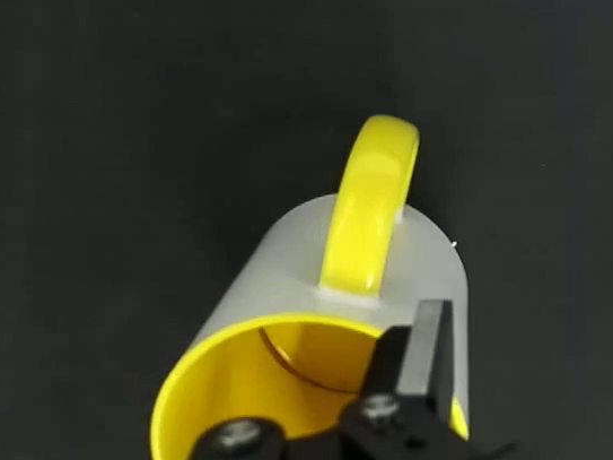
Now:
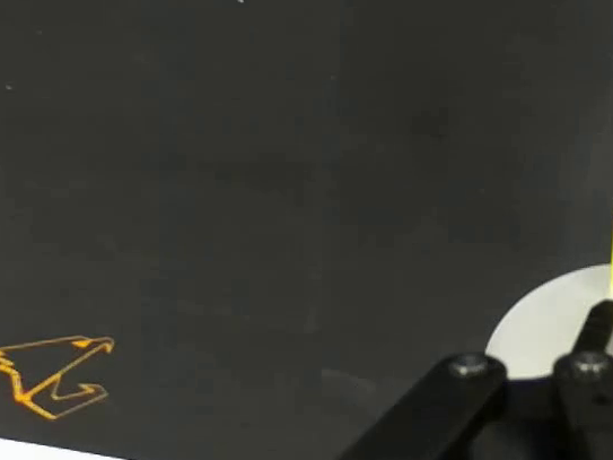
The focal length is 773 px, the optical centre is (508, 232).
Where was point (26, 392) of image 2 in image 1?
out of view
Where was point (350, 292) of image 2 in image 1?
[41, 366]
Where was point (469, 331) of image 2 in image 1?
hidden
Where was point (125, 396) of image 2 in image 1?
out of view
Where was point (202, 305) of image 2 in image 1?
out of view
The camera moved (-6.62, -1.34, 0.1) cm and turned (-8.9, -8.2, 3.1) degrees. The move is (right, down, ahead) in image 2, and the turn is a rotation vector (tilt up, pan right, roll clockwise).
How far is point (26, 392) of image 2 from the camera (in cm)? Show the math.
Match in image 1: out of view, so can't triangulate
Estimated depth: about 36.1 cm
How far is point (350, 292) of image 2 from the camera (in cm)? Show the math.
Match in image 1: (41, 366)
Lens distortion: small
With the camera's turn undone = (41, 366) rotated by (8.9, 8.2, -3.1) degrees = (191, 259)
Shift in x = 191 - 350 = -159 px
Pixels from centre = 191 - 508 = -317 px
Depth = (focal length * move right - pixels from centre * move ahead) / shift = (773 * (-6.62) - (-317) * 0.1) / (-159) = (-5117.26 - (-31.7)) / (-159) = -5085.56 / (-159) = 32.0 cm
